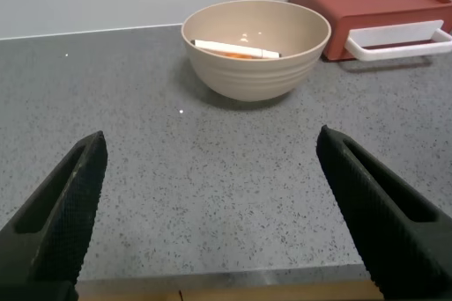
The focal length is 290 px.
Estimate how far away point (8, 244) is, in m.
0.069
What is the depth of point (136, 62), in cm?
52.8
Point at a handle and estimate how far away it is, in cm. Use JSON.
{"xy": [417, 32], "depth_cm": 45.3}
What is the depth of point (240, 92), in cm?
36.8
